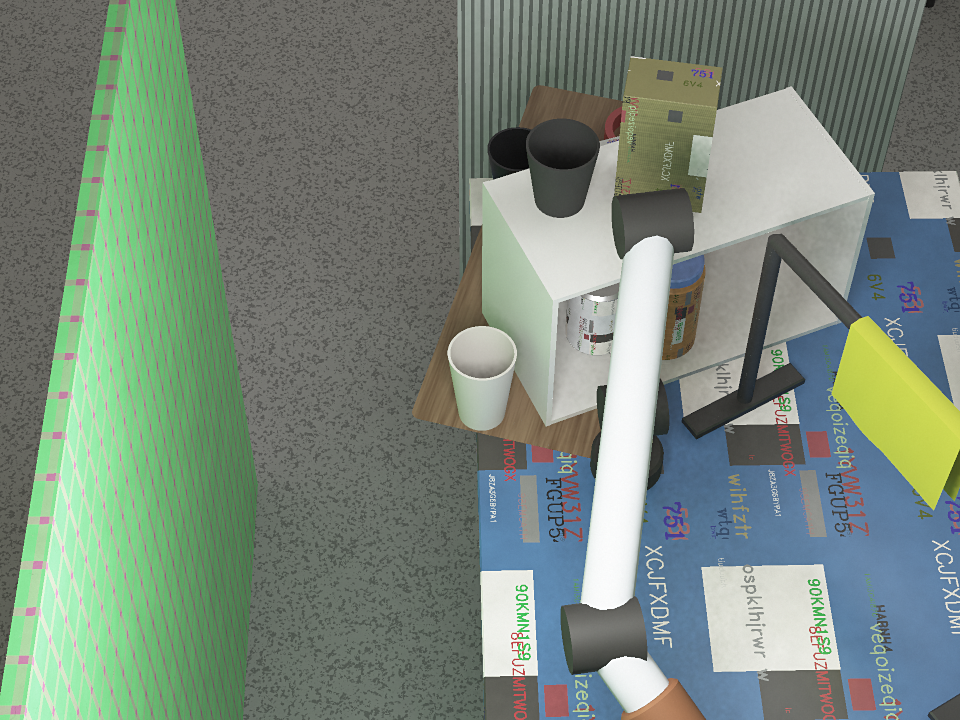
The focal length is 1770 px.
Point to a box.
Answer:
(667, 127)

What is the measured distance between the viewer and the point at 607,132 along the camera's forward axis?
92.77 inches

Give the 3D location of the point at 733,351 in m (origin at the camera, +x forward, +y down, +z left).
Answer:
(2.150, -0.010, -0.309)

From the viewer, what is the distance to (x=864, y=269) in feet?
7.354

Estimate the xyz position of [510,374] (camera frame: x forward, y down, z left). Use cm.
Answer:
(201.1, 1.6, -3.5)

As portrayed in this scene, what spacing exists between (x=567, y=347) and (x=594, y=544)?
550mm

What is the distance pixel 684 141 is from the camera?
6.242 ft

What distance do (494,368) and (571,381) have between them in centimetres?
10.4

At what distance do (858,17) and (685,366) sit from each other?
27.89 inches

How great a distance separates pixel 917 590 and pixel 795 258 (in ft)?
1.327

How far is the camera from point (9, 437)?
297.1 cm

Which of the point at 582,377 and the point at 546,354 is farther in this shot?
the point at 582,377

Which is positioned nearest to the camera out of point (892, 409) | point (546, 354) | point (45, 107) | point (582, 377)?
point (892, 409)

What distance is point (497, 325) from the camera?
214.7cm

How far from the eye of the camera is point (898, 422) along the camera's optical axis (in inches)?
70.54

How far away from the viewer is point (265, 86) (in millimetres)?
3497

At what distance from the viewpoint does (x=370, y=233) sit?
3.258 meters

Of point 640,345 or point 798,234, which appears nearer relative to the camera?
point 640,345
